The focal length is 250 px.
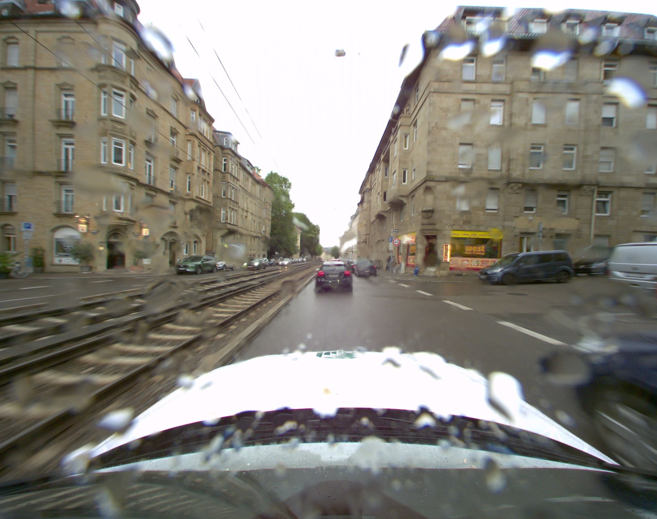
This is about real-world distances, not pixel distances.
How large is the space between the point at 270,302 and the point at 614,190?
84.5ft

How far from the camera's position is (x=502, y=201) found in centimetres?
1826

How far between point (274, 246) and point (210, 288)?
52.5m

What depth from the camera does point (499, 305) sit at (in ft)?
25.7

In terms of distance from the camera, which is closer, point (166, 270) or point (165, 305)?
point (165, 305)

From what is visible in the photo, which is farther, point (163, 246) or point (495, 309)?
point (163, 246)

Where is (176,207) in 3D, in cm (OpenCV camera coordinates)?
(-1598, -506, 2512)

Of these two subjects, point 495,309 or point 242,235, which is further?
point 242,235

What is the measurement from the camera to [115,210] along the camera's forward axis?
1841 cm

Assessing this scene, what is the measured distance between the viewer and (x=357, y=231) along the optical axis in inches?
2888

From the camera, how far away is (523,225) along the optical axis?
18271 millimetres

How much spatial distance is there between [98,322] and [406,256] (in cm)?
2141

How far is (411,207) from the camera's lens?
2220 centimetres

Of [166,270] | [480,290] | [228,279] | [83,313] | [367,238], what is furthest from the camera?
[367,238]

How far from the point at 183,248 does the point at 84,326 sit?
78.9 ft

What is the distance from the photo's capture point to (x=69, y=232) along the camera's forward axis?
61.1ft

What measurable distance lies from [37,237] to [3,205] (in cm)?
366

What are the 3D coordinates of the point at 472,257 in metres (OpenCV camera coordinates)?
(11.17, -0.08, 19.64)

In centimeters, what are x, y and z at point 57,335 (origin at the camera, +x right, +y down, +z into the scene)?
(-494, 137, 442)

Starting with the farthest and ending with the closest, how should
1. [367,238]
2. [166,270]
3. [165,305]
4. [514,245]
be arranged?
[367,238] → [166,270] → [514,245] → [165,305]

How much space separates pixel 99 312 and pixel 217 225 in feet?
96.7

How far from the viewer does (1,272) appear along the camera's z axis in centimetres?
1526

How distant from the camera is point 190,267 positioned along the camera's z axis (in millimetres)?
20423
